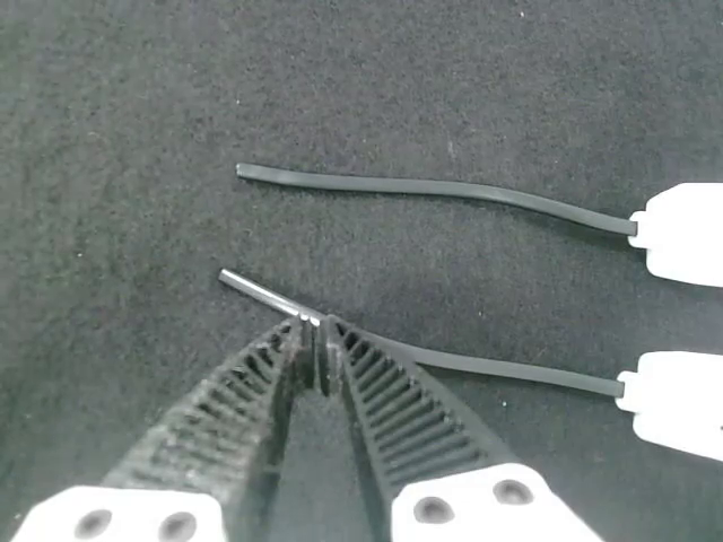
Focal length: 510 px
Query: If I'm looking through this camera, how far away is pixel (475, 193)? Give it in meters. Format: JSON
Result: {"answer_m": 0.173}
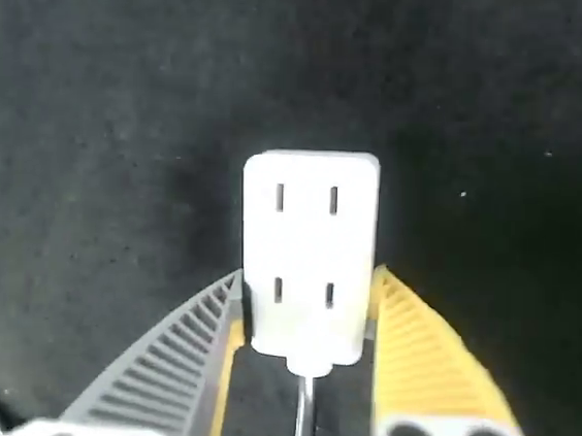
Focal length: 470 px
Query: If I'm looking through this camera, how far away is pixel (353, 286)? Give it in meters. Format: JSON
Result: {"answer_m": 0.106}
